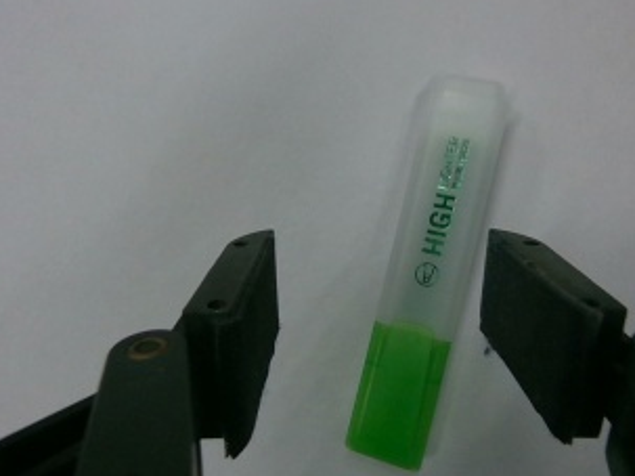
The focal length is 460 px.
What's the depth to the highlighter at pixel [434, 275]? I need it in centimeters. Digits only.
13.8

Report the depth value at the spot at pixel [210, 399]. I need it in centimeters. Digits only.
7.4

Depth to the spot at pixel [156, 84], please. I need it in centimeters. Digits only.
18.6

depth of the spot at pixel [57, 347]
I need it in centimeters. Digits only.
18.4

